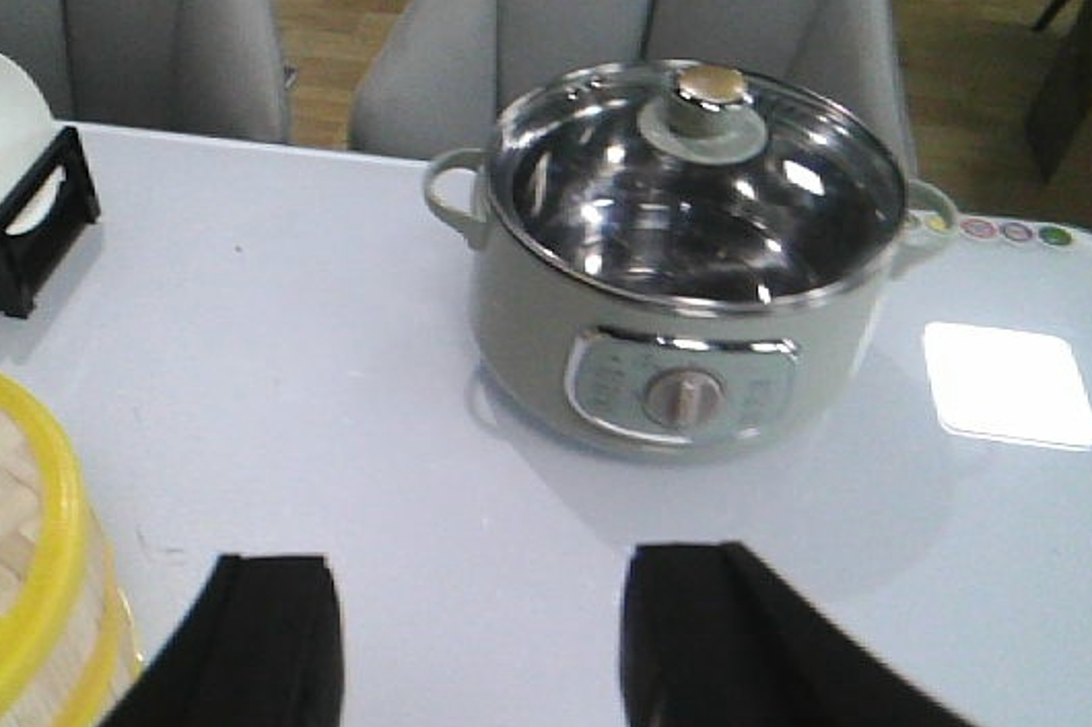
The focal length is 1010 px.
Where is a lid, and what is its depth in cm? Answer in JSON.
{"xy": [777, 176], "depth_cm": 58.6}
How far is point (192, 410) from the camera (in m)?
0.64
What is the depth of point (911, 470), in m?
0.62
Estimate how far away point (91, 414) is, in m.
0.64
